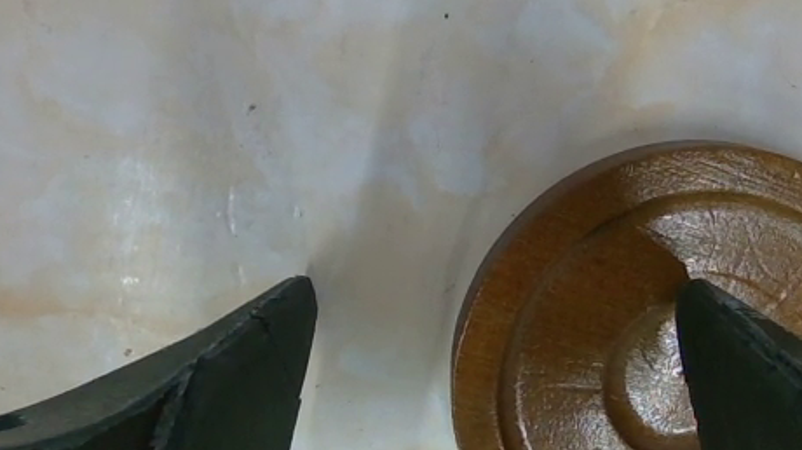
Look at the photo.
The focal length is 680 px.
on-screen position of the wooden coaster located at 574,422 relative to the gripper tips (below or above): below
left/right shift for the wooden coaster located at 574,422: 1.8 cm right
